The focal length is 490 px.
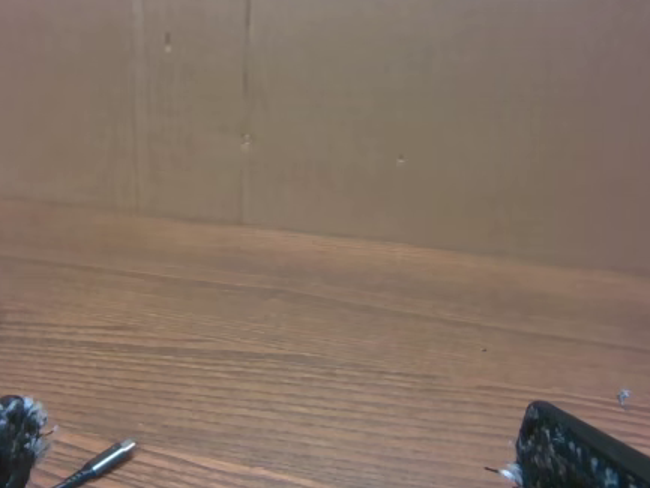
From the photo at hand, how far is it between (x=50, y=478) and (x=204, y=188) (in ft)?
1.352

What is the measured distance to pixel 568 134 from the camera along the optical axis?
0.563 m

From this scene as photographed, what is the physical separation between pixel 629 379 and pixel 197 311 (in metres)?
0.378

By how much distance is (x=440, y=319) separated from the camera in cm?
48.2

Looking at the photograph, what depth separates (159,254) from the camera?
55.0 centimetres

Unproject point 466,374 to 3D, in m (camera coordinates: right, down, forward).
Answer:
(0.115, 0.107, 0.408)

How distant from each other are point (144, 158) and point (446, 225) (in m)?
0.396

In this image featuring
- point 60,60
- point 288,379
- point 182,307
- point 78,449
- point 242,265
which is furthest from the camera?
point 60,60

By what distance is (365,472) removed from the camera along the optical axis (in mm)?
310

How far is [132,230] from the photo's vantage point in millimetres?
604

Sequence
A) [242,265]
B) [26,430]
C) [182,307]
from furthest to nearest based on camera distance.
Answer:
1. [242,265]
2. [182,307]
3. [26,430]

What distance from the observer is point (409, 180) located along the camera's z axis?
60.0 centimetres

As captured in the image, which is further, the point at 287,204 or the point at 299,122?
the point at 287,204

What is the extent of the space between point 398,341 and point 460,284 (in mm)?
144

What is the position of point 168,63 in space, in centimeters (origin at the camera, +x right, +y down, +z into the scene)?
(-19.0, -21.9, 57.6)

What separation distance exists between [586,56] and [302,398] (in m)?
0.459

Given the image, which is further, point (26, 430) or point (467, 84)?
point (467, 84)

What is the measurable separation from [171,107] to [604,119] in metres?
0.497

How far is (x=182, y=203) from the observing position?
25.21 inches

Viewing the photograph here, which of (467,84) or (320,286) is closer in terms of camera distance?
(320,286)

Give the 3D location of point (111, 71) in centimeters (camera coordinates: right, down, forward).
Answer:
(-26.6, -21.5, 58.5)

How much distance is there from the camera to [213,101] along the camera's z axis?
1.929 feet

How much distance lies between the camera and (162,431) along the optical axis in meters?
0.320
